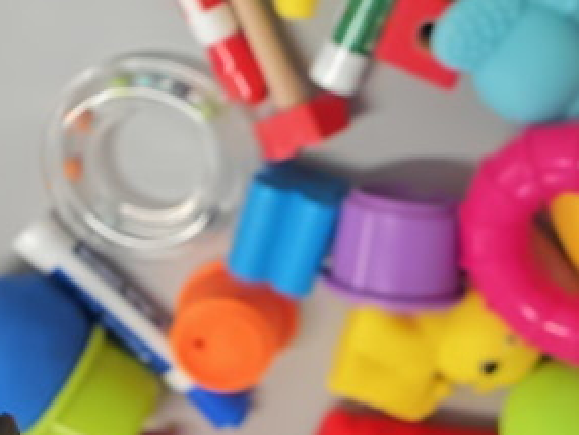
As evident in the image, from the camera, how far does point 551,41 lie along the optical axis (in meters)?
0.350

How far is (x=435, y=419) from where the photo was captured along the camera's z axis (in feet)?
1.495

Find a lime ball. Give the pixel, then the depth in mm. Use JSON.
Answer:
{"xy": [575, 433], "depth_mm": 390}

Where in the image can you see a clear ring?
[145,147]

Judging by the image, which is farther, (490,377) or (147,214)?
(147,214)

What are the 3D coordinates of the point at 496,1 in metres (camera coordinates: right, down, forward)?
(0.072, -0.075, 0.350)

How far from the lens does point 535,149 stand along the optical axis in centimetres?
35.5

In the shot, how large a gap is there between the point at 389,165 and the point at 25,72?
0.489 feet

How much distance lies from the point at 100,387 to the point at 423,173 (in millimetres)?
156

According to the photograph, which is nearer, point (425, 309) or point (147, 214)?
point (425, 309)

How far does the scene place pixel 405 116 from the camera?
0.411 m

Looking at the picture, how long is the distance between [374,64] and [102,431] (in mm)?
184

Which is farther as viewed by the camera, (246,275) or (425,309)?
(246,275)

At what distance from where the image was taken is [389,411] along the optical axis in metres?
0.457

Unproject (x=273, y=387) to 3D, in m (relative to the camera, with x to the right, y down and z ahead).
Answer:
(-0.007, 0.075, 0.466)

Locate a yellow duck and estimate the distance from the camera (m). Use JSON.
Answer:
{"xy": [431, 354], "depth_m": 0.411}

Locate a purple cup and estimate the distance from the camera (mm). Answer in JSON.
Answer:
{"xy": [393, 246], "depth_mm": 382}

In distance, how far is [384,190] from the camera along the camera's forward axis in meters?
0.406

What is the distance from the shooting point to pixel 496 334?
0.396 metres

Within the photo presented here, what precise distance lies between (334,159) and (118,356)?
0.401ft

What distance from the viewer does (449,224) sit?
384 mm
